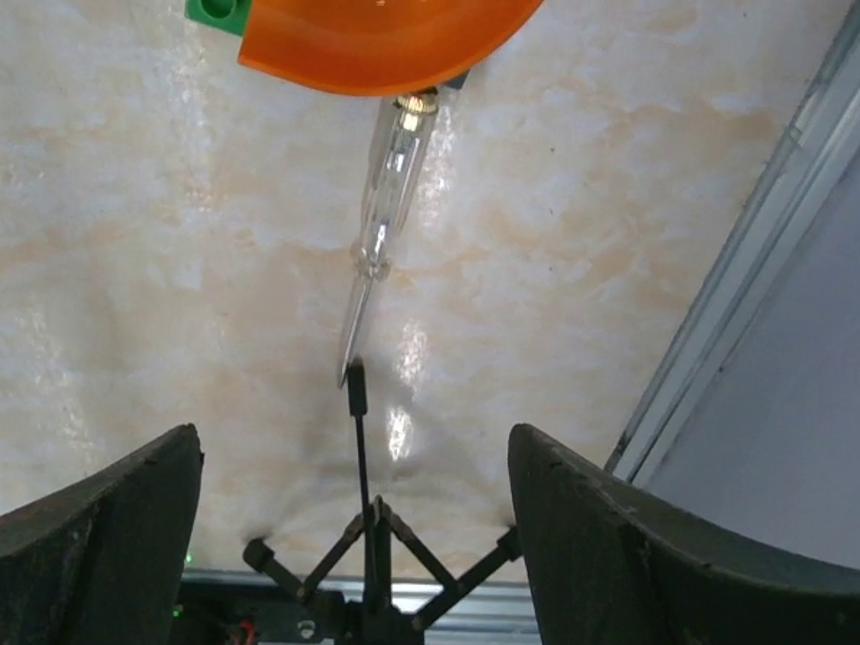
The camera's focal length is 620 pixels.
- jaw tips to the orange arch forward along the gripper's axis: 2.7 inches.
